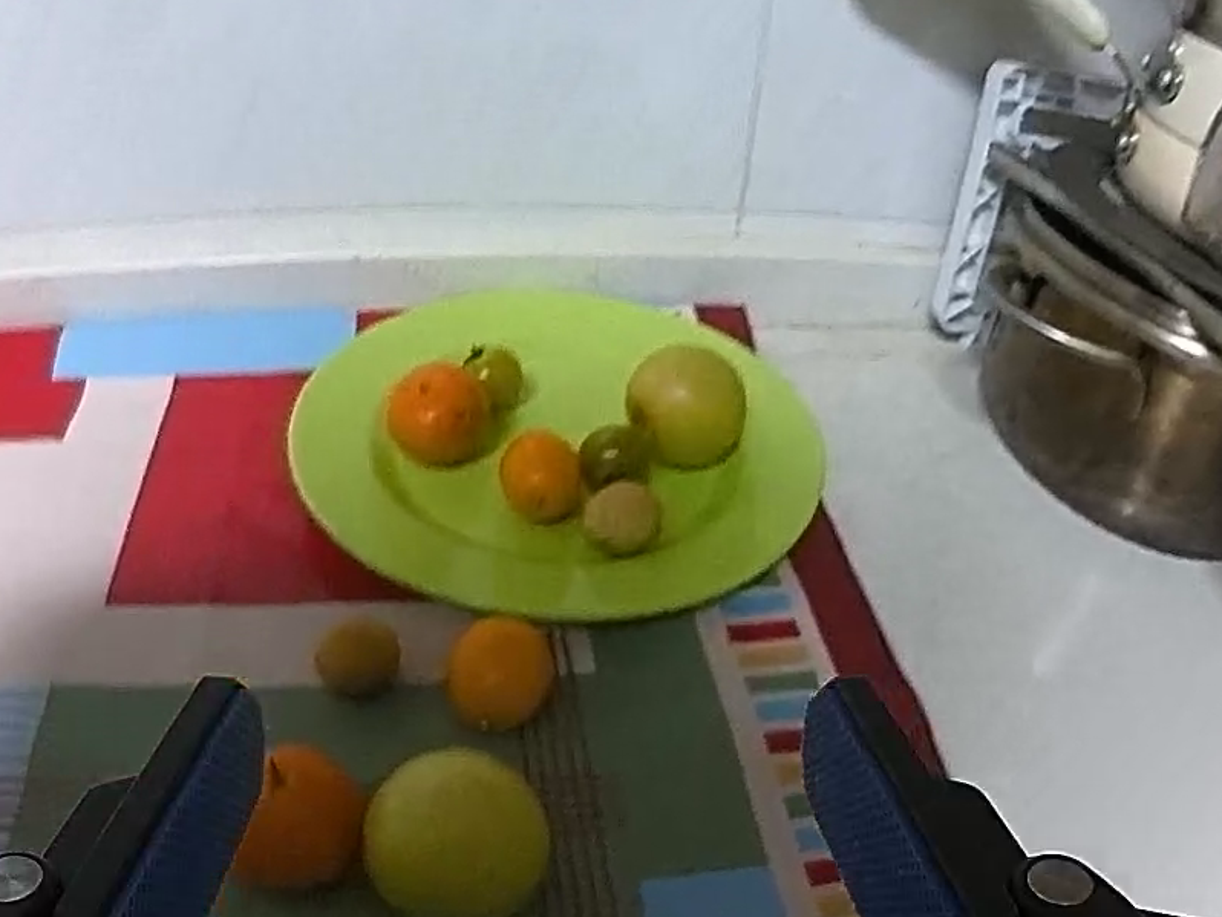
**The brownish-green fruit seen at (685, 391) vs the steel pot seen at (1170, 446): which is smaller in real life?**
the brownish-green fruit

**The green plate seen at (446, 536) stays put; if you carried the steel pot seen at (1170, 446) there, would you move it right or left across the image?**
left

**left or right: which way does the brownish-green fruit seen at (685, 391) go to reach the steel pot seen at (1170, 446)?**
right

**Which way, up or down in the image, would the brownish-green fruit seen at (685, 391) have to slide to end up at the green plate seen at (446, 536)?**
down

